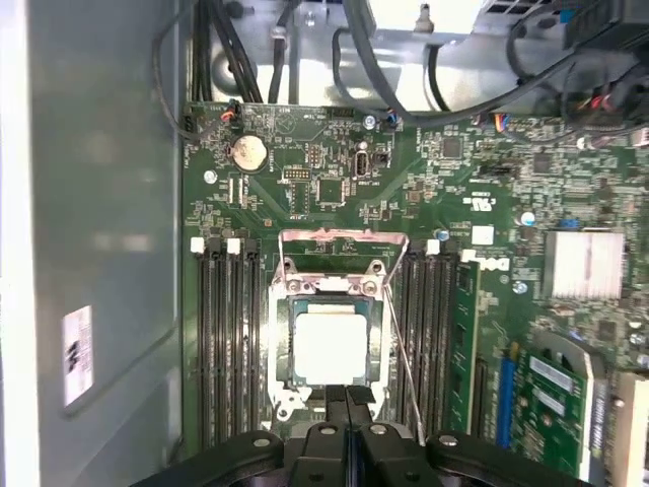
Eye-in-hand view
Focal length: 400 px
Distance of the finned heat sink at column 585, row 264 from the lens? Roughly 24.9 centimetres from the viewpoint.
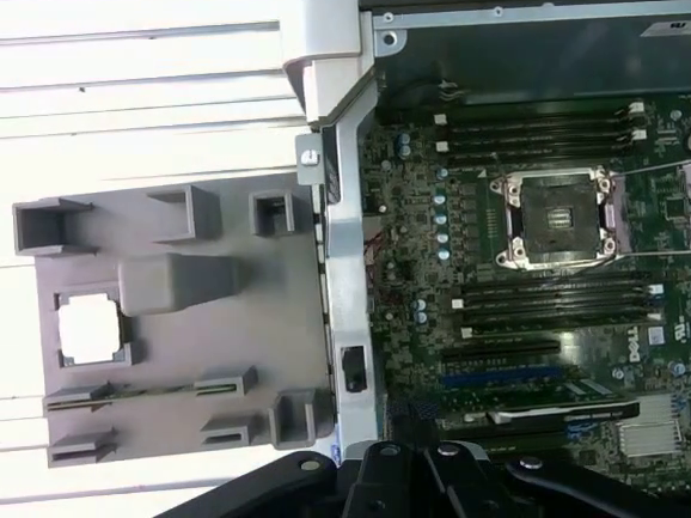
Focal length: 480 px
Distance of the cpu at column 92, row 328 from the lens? Roughly 34.8 centimetres from the viewpoint.
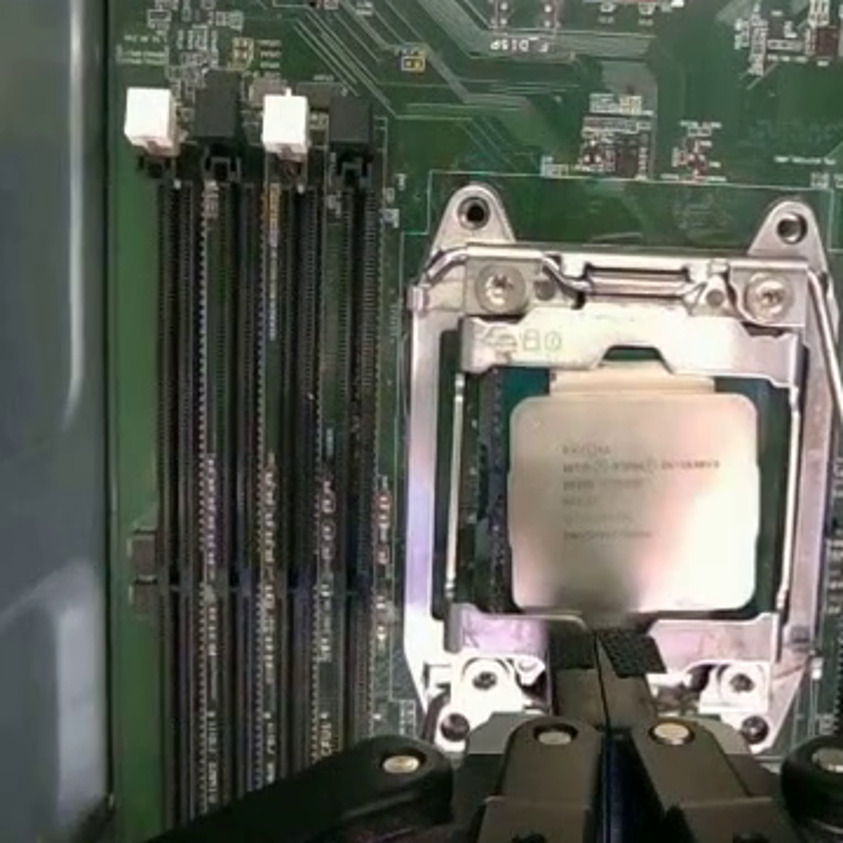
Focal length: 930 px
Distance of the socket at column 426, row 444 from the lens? Roughly 16.5 centimetres from the viewpoint.
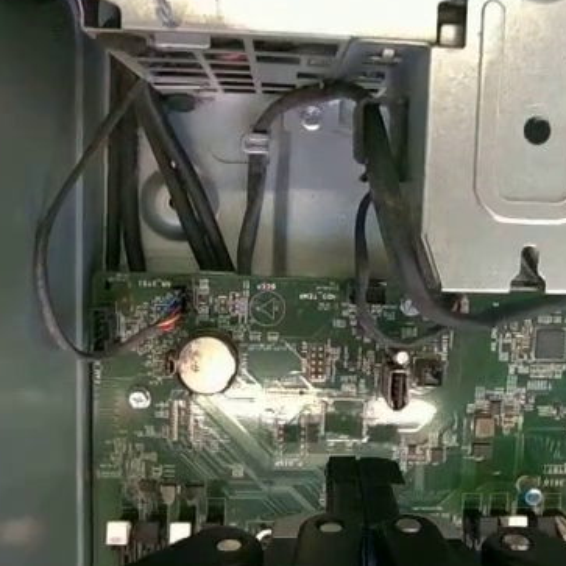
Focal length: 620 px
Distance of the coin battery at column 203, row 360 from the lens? Roughly 21.2 centimetres from the viewpoint.
